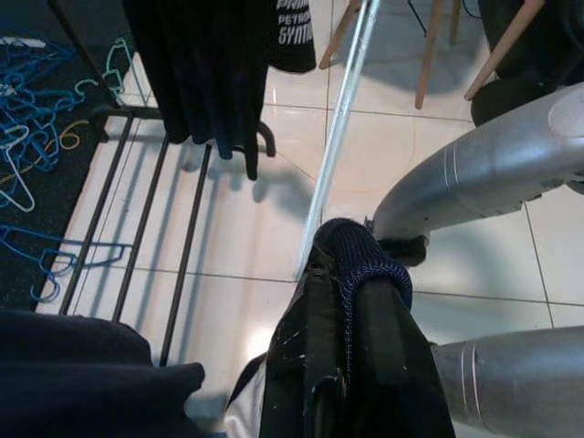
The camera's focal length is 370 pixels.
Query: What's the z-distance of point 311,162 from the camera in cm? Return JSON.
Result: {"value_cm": 103.5}
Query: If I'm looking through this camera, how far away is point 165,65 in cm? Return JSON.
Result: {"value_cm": 63.6}
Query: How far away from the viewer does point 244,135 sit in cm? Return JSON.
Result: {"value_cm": 76.6}
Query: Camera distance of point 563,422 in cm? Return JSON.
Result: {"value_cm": 28.8}
